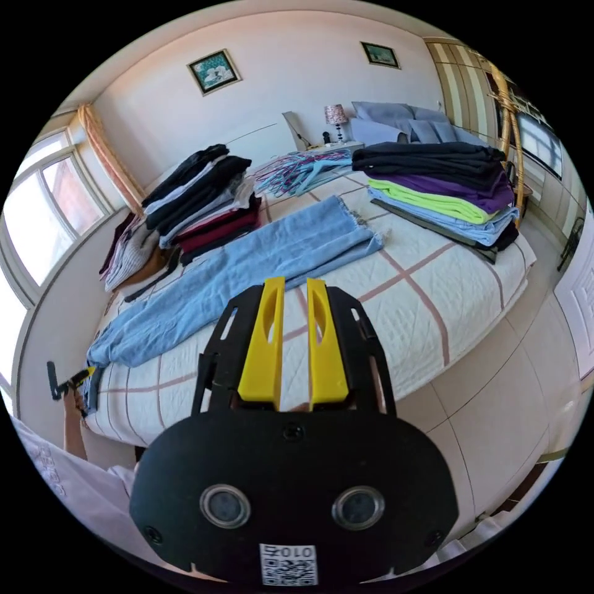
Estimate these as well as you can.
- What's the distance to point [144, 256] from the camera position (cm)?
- about 52.1 cm
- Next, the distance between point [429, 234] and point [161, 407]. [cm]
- about 72.5 cm
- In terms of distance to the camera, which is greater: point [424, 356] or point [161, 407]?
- point [161, 407]
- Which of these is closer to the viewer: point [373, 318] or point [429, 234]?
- point [373, 318]
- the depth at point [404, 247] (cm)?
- about 31.7 cm
